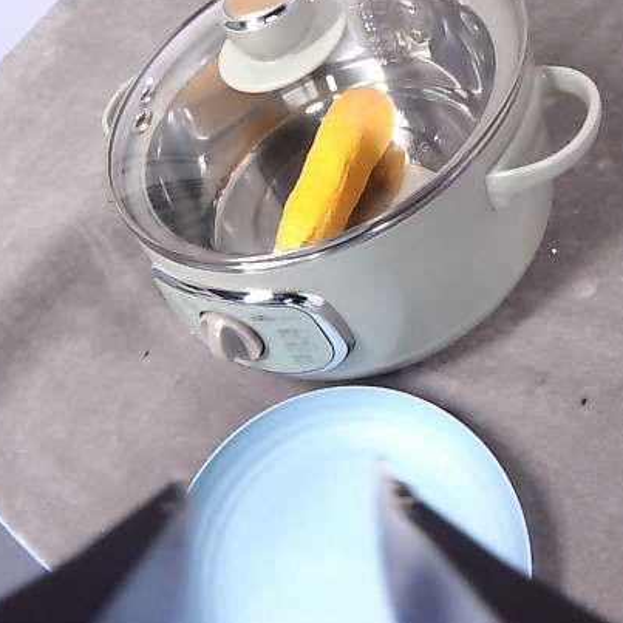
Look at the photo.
gap fingertips the corn located at 336,167 (cm): 31.3
